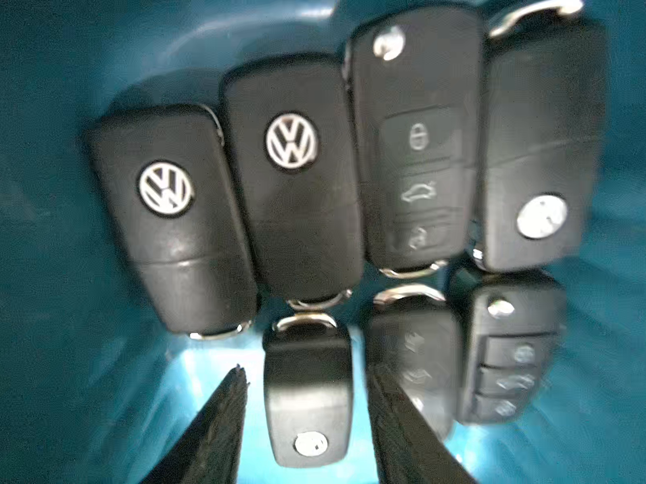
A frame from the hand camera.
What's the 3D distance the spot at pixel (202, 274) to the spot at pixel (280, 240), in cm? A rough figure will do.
Estimated: 2 cm.
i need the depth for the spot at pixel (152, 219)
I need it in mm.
It's roughly 66 mm from the lens.
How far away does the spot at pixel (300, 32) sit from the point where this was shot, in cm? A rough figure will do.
Looks like 7 cm.
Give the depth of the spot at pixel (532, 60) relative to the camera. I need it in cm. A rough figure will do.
7 cm.
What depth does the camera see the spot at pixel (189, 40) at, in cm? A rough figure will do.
About 7 cm.
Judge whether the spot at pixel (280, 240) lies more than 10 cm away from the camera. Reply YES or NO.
NO
